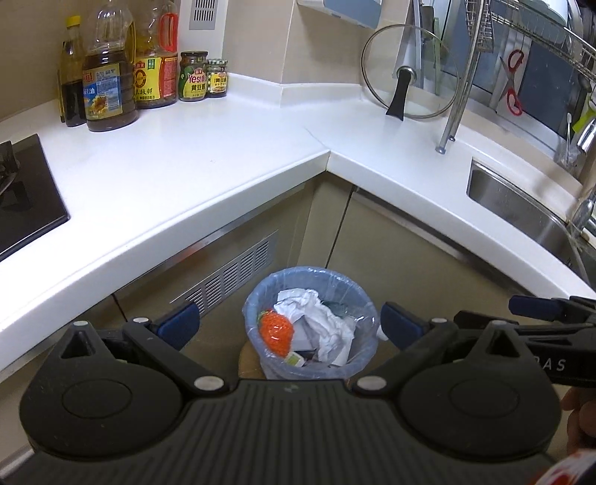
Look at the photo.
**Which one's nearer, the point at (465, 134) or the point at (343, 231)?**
The point at (343, 231)

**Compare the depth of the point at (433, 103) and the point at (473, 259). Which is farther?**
The point at (433, 103)

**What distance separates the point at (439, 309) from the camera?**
Roughly 45.1 cm

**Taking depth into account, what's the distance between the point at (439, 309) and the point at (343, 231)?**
Roughly 24.2 cm

